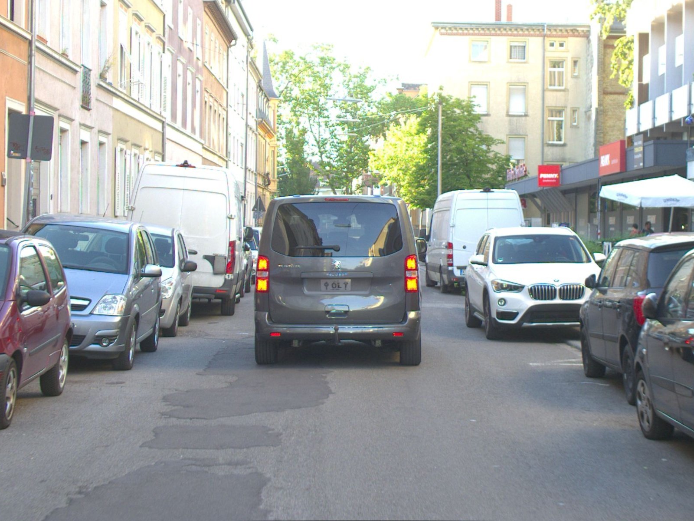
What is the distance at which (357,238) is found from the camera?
51.6 feet

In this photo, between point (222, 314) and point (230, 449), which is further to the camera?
point (222, 314)

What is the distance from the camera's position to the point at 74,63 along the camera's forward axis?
1248 inches

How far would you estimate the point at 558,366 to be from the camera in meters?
17.2

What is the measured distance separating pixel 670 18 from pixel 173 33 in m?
37.4

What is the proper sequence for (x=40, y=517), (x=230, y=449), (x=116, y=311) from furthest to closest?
(x=116, y=311), (x=230, y=449), (x=40, y=517)

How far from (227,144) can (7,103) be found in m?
42.1

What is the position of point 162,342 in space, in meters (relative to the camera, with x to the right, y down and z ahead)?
(-2.29, 1.01, 18.45)

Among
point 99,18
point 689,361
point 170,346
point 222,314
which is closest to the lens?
point 689,361

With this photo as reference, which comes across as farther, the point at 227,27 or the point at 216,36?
the point at 227,27

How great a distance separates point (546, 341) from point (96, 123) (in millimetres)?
16617

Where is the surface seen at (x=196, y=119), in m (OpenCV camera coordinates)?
(-5.58, -5.18, 54.93)

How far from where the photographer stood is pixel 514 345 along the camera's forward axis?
2017 centimetres

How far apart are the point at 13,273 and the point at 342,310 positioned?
4446mm

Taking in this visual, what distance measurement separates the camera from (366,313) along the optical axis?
51.1ft

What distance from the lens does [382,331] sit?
1557 centimetres

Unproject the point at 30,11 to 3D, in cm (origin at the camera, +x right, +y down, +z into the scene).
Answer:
(-598, -468, 2811)

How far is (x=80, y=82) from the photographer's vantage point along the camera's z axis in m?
32.6

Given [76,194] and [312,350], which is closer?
[312,350]

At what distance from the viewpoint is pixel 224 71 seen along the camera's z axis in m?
64.7

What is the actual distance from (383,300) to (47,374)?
440 centimetres

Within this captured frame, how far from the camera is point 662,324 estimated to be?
419 inches

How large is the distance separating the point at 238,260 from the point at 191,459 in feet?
50.7
